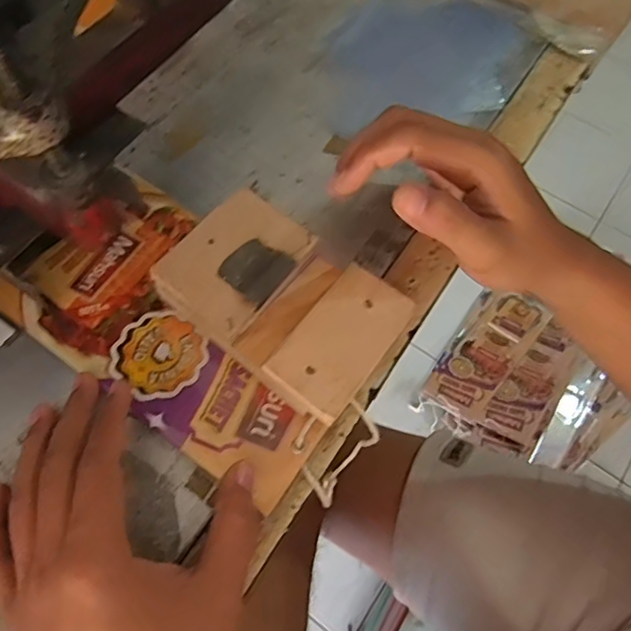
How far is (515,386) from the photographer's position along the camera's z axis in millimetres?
1228

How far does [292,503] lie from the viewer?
0.943 feet

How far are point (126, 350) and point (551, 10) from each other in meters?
0.43

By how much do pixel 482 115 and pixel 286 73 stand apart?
152 millimetres

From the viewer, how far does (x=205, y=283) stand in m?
0.29

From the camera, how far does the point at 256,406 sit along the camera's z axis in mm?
299

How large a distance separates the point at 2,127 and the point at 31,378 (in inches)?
6.18

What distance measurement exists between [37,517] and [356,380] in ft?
0.53

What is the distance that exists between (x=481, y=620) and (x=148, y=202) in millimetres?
434

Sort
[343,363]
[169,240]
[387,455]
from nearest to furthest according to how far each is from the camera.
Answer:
[343,363] → [169,240] → [387,455]

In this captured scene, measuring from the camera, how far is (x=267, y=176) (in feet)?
1.20

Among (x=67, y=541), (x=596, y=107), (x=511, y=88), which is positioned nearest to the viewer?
(x=67, y=541)

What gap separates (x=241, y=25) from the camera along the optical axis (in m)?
0.43

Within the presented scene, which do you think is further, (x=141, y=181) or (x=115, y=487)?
(x=141, y=181)

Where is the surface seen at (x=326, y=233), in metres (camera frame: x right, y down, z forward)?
(0.007, -0.054, 0.356)

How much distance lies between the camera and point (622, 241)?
1.46m

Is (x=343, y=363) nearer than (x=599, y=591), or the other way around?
(x=343, y=363)

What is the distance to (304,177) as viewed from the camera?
0.37 meters

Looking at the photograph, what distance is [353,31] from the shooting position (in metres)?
0.42

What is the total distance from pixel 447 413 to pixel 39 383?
3.371 ft

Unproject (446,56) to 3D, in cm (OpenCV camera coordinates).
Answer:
(10.0, -19.9, 41.4)

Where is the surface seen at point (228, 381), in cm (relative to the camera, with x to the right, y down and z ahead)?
(-5.0, 3.8, 30.3)

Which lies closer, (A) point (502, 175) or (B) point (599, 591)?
(A) point (502, 175)
